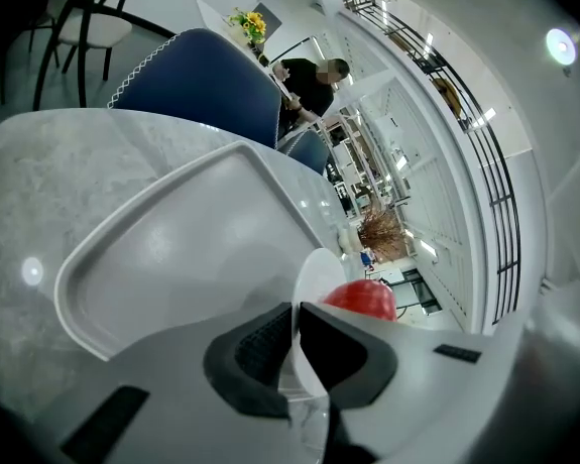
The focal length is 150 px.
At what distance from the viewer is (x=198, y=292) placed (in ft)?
0.359

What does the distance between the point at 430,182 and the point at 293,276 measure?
412.0 cm

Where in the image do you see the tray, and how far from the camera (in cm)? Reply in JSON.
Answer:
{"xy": [165, 247], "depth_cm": 9.8}

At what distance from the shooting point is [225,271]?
138mm

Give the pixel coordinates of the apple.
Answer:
(361,298)

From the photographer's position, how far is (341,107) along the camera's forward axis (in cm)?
210.0

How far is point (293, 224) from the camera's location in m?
0.273

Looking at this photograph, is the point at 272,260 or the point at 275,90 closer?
the point at 272,260

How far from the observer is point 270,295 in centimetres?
17.7

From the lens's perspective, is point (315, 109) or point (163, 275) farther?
point (315, 109)

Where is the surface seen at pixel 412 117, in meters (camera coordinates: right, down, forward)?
(2.471, -2.342, 2.132)

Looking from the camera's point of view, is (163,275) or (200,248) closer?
(163,275)

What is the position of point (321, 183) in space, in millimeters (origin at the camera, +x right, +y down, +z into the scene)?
(140, -221, 658)

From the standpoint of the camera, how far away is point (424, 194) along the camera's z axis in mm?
3088

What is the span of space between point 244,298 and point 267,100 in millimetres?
410

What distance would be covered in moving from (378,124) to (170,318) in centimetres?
288.0

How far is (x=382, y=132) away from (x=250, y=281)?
9.066ft

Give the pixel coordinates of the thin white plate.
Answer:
(318, 272)

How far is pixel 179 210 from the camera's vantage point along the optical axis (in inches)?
4.47

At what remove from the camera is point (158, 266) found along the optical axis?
8.9 centimetres
